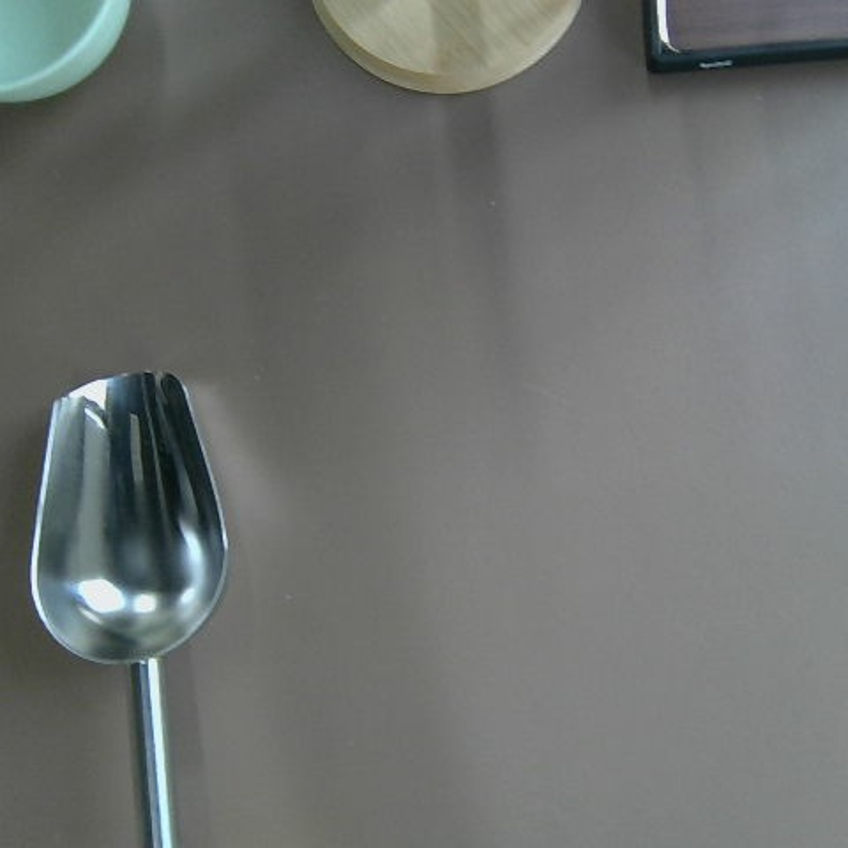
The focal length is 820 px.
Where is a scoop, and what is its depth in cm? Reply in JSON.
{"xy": [131, 539], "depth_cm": 40.1}
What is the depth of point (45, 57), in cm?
41.0
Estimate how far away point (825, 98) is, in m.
0.423
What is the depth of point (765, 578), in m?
0.427
